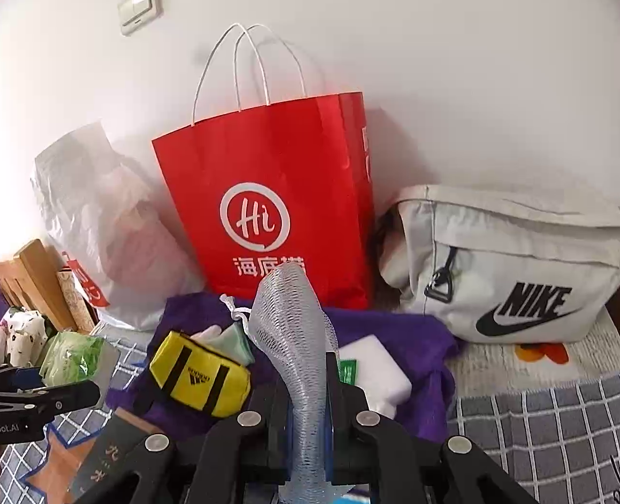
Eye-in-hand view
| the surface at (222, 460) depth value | 2.0 inches |
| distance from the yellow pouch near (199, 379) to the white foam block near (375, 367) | 7.3 inches |
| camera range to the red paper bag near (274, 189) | 11.9 inches |
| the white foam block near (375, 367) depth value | 10.8 inches |
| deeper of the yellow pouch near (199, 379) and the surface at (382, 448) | the yellow pouch near (199, 379) |
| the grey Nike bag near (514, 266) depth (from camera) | 10.1 inches |
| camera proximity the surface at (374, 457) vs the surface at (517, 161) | the surface at (374, 457) |
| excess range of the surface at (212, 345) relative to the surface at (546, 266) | 3.4 inches |
